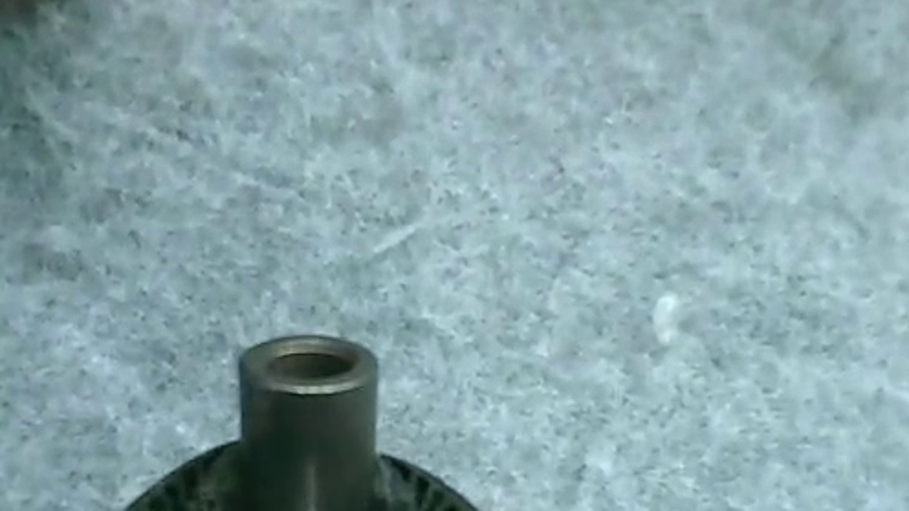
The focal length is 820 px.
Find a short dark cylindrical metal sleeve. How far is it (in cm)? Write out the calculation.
Pixel: (306, 387)
Endpoints: (240, 478), (376, 478)
Size in the image = 376 - 240 = 136 px
Real size ≈ 1.8 cm
Distance = focal length × real size / size in the image = 820 × 1.8 / 136 = 10.9 cm
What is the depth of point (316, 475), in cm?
10.6
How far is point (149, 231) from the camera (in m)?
0.152
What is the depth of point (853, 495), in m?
0.162
